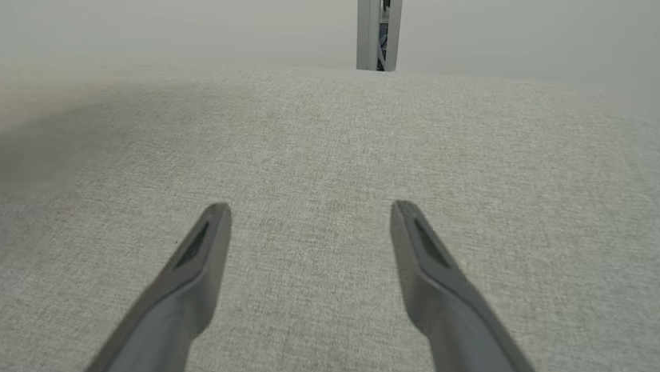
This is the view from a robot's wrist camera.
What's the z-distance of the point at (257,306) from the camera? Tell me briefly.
Close to 0.161 m.

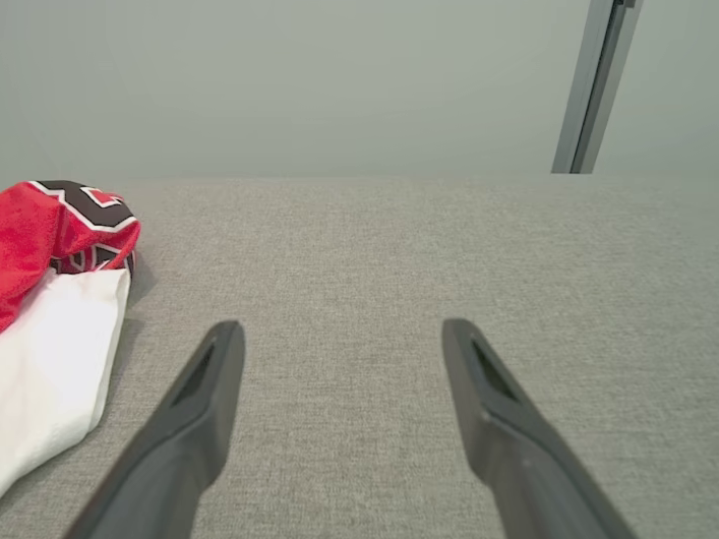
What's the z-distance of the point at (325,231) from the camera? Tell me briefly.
Close to 0.339 m.

